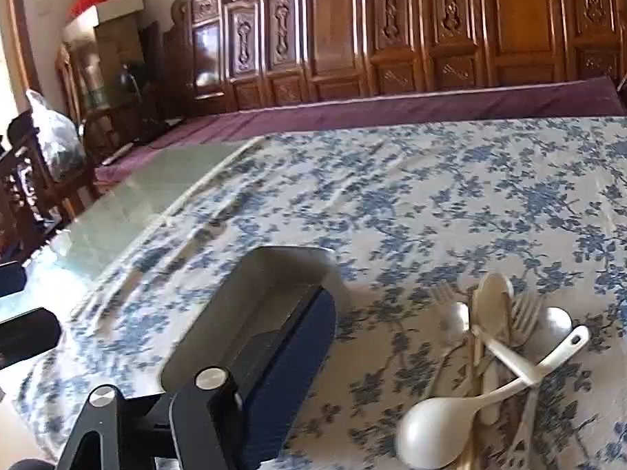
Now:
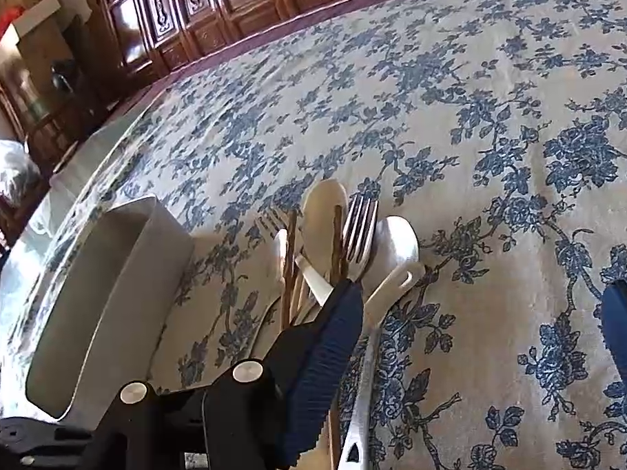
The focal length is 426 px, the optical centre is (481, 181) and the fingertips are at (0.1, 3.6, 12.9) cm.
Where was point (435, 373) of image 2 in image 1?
[581, 403]
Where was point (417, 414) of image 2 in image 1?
[571, 426]
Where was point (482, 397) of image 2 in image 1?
[611, 417]
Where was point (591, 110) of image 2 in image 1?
out of view
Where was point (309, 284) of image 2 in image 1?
[489, 346]
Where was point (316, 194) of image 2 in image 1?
[487, 283]
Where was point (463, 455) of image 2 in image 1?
[601, 448]
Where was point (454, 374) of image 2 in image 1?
[593, 404]
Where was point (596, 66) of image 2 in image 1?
out of view
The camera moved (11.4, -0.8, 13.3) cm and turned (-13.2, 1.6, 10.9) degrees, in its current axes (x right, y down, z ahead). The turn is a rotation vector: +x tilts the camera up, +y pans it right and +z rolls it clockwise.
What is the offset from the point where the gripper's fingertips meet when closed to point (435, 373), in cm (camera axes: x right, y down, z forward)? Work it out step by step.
In image 1: (581, 403)
Lens distortion: too large to triangulate
Depth by eye ≈ 18.7 cm
Right of the camera ≈ -2.2 cm
Down from the camera ≈ 9.1 cm
Offset = (right, down, depth) - fingertips = (-2.2, 9.1, 18.7) - (0.1, 3.6, 12.9) = (-2.3, 5.5, 5.8) cm
Would closing now pinch that exact spot? no
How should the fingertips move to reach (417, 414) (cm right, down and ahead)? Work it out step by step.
In image 1: (571, 426)
Lens distortion: too large to triangulate
Depth by eye ≈ 17.2 cm
Right of the camera ≈ -2.9 cm
Down from the camera ≈ 10.7 cm
Offset = (right, down, depth) - fingertips = (-2.9, 10.7, 17.2) - (0.1, 3.6, 12.9) = (-3.0, 7.1, 4.3) cm
Would closing now pinch that exact spot? no
